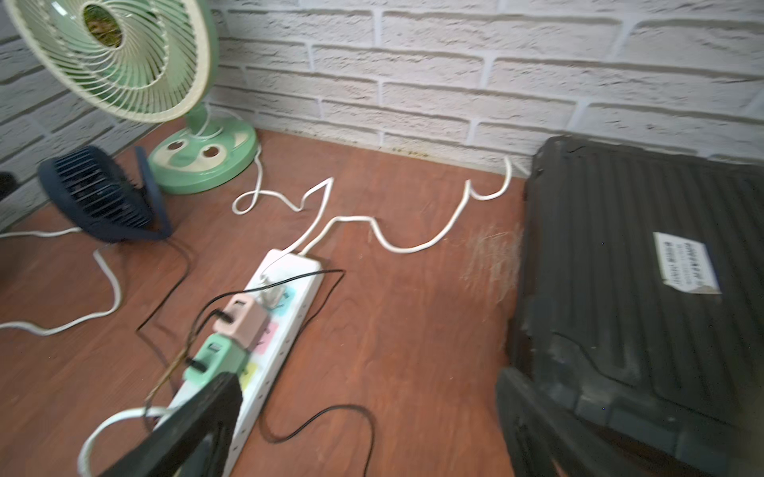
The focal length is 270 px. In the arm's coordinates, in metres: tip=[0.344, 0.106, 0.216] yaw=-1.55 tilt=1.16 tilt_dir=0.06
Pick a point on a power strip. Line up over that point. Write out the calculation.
Power strip: at (271, 346)
Where the gripper would land: (395, 443)
Gap right in the image ≈ -0.125 m
Gap up in the image ≈ 0.077 m
Image right, in the arm's axes = (cos(yaw), sin(yaw)) = (cos(-1.55), sin(-1.55)) = (0.021, -1.000)
Image up, in the arm's axes = (-sin(yaw), cos(yaw)) = (1.000, 0.021)
Move = gap right * image right + gap up * image up = -0.125 * (0.021, -1.000) + 0.077 * (1.000, 0.021) = (0.074, 0.127) m
Goal = tip + move = (0.344, 0.106) + (0.074, 0.127) = (0.418, 0.233) m
Distance to move = sqrt(0.074^2 + 0.127^2) = 0.147 m
Lined up before moving (within 0.02 m)? 0.147 >= 0.02, so no
